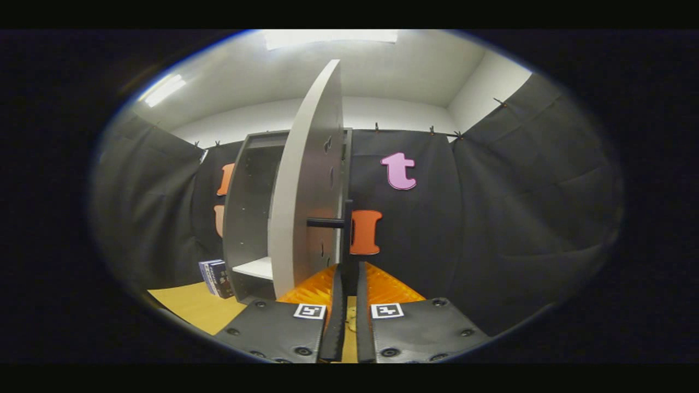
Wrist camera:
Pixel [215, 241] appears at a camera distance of 107.0 cm.
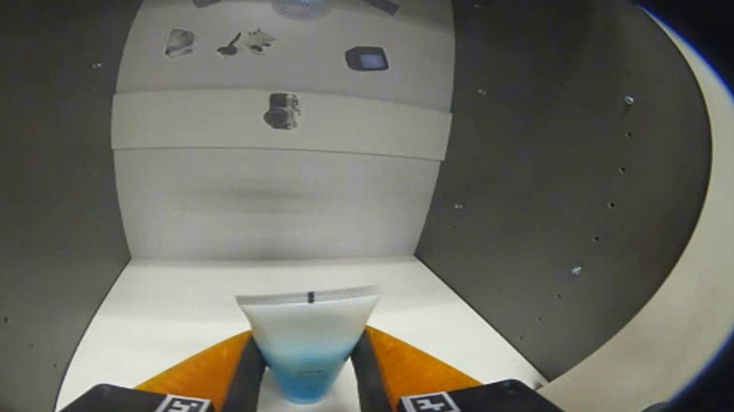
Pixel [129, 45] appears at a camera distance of 23.7 cm.
